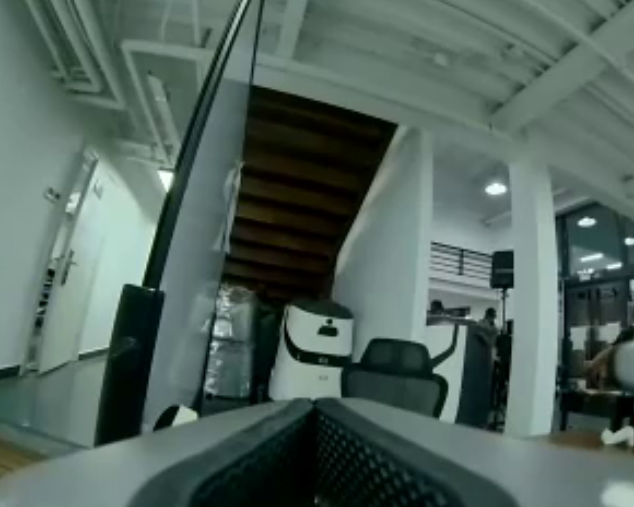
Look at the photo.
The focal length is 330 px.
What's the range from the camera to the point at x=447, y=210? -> 13.5 ft
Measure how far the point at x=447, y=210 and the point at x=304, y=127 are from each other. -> 8.1 ft
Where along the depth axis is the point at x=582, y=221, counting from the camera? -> 17.8 ft
